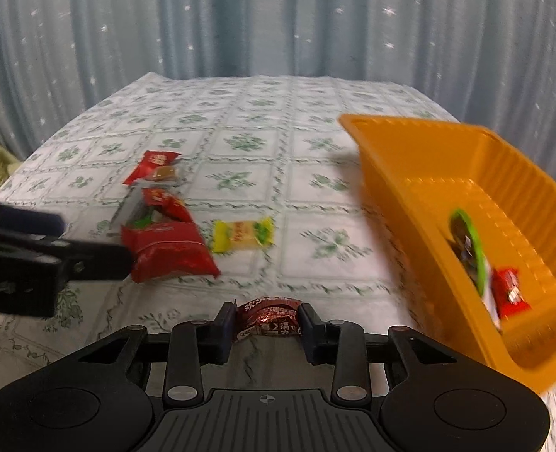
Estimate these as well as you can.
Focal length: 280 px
the small dark red foil candy at (267,315) distance to camera - 130 millimeters
the blue starred curtain at (267,23) distance from viewpoint - 620 millimeters
nearest to cam (the small red packet at (509,292)|the orange basket at (403,122)) - The small red packet
depth to the green-rimmed packet at (468,244) - 174 millimeters
distance between the orange basket at (403,122) and the green-rimmed packet at (468,244) - 152 millimeters
distance from camera to the spot at (458,193) - 281 millimeters
closest to lens, the yellow candy at (242,234) or the large red packet at (171,251) - The large red packet
farther target (the spot at (70,187), the spot at (412,93)) - The spot at (412,93)
